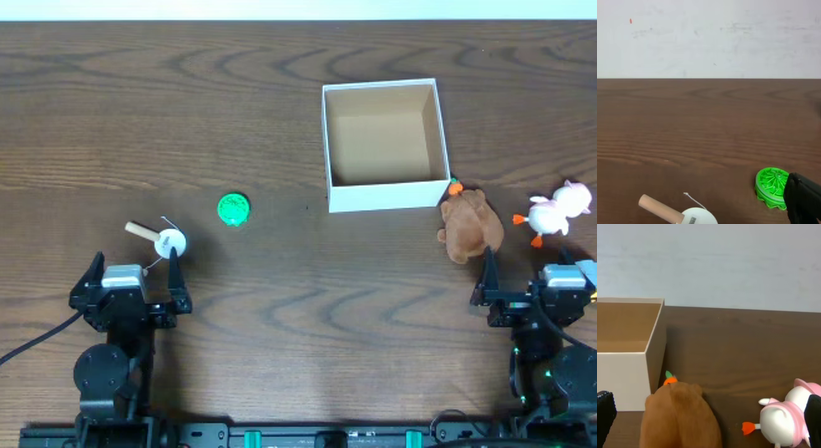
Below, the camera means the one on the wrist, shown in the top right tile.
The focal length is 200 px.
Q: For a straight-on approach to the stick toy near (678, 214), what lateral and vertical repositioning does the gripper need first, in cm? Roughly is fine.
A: left by 1, down by 14
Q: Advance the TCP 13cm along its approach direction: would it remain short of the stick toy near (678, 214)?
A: No.
